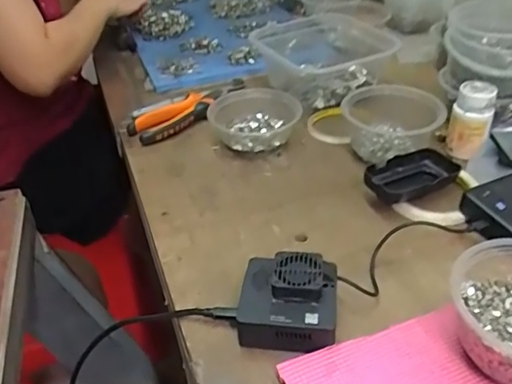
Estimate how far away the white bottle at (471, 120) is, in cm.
60.1
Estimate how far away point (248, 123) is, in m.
0.640
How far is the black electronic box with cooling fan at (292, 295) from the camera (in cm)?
42.6
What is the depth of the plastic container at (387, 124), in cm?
62.5
